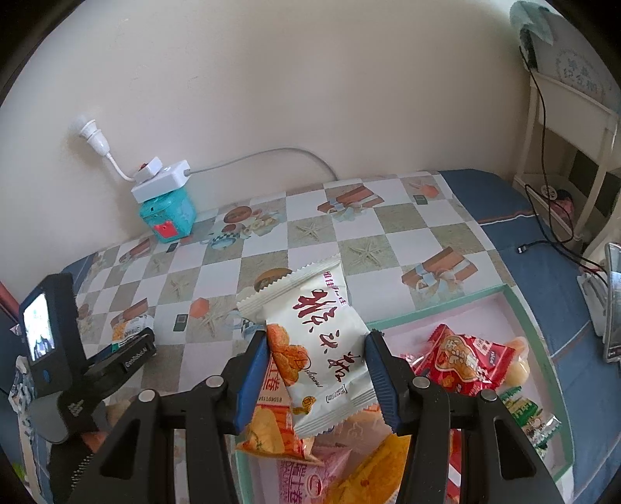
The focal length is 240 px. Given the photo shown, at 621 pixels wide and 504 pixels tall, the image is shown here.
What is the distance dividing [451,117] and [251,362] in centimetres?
49.2

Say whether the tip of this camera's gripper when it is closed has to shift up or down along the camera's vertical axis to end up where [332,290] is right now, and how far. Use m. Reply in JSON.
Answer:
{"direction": "up", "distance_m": 0.027}

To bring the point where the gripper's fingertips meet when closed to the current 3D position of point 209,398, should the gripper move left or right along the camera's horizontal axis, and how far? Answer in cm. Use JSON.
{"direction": "left", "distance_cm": 3.6}

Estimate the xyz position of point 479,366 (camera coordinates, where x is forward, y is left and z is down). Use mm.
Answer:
(147, -132, 75)

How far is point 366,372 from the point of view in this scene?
0.12 metres

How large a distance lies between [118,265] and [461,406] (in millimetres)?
563

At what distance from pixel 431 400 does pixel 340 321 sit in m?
0.06

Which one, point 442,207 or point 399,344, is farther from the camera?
point 442,207

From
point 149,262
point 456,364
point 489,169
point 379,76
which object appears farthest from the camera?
point 489,169

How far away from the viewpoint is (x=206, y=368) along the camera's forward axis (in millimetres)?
225

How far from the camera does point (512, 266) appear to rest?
0.799ft

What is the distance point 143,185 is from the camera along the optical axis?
0.30 meters

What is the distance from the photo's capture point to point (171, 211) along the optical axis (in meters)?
0.34

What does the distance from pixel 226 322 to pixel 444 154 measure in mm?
485

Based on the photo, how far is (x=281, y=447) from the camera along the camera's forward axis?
0.421ft

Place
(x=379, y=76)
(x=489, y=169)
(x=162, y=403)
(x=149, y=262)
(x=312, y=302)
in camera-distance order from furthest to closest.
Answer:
(x=489, y=169) > (x=149, y=262) > (x=379, y=76) > (x=312, y=302) > (x=162, y=403)

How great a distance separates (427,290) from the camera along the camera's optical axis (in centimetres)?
24.7

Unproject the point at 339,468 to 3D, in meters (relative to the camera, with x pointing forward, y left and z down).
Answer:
(0.124, -0.017, 0.135)

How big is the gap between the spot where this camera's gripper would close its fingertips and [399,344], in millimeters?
120

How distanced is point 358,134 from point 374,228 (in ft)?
0.59

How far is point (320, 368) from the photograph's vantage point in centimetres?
11.2

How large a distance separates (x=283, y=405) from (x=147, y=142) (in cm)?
44.4

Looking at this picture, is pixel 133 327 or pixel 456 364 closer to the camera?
pixel 456 364

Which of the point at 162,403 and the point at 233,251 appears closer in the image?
the point at 162,403

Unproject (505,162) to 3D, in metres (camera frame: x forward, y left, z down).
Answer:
(0.382, -0.451, -0.262)

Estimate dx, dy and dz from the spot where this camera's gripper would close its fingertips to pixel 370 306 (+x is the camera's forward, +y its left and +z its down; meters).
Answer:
(0.117, -0.058, -0.001)

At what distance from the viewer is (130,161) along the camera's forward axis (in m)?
0.31
